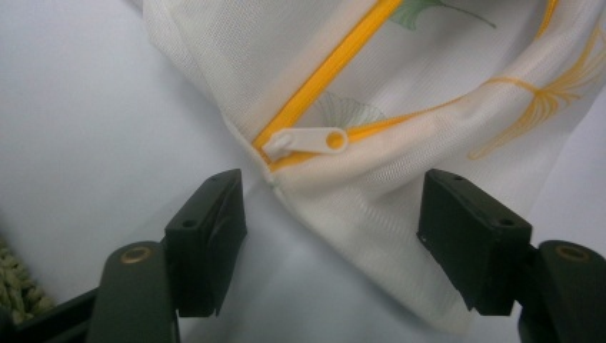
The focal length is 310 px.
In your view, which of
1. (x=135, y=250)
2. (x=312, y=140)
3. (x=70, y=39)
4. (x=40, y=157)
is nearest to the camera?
(x=135, y=250)

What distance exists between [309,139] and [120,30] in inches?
4.42

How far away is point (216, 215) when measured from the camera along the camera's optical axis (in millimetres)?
72

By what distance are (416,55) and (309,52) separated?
0.186ft

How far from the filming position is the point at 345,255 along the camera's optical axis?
0.319 feet

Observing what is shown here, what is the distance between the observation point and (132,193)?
11.0cm

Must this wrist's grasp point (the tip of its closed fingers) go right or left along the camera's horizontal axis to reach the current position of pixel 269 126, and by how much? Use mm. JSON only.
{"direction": "left", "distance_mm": 19}

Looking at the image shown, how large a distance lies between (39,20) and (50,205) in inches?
3.54

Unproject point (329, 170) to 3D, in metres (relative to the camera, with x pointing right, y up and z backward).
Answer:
(0.007, 0.000, -0.088)

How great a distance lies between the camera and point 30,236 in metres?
0.102

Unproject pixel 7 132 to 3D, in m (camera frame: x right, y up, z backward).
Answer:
(-0.111, 0.015, -0.116)

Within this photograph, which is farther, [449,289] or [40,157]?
[40,157]

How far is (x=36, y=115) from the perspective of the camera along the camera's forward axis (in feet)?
0.392

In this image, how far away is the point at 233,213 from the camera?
0.084 meters

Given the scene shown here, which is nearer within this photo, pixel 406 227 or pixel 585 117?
pixel 406 227

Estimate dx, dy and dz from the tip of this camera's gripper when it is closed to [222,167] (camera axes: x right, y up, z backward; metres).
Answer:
(-0.040, 0.009, -0.002)

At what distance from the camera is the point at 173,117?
12.3 cm

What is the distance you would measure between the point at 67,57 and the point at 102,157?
53 mm

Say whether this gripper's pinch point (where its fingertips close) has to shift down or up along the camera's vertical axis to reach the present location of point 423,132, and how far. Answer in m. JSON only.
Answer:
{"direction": "up", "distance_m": 0.019}

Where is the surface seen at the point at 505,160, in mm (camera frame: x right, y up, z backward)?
(71, 4, -108)

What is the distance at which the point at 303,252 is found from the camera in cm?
10.6

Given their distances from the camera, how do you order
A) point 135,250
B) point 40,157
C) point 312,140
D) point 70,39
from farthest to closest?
point 70,39 → point 40,157 → point 312,140 → point 135,250

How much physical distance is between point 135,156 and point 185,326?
6.3cm

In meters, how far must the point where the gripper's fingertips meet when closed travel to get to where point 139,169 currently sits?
0.070

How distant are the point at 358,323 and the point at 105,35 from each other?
15.7 cm

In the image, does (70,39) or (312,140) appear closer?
(312,140)

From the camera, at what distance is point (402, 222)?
0.097 m
